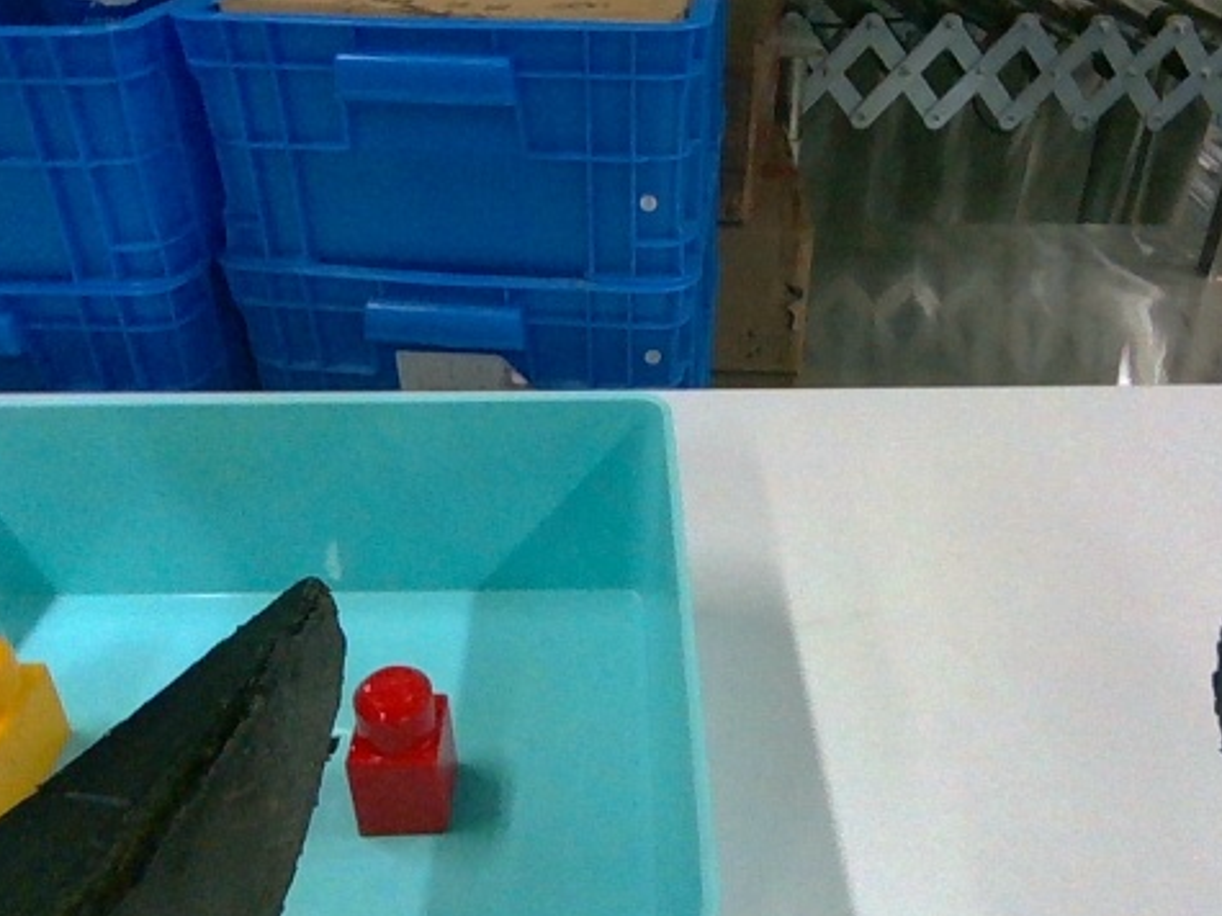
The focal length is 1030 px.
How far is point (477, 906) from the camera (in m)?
0.336
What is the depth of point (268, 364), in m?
0.717
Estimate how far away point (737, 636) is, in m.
0.447
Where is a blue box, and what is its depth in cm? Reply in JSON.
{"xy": [495, 541], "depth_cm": 45.3}
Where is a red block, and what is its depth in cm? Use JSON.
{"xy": [402, 747], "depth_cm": 34.1}
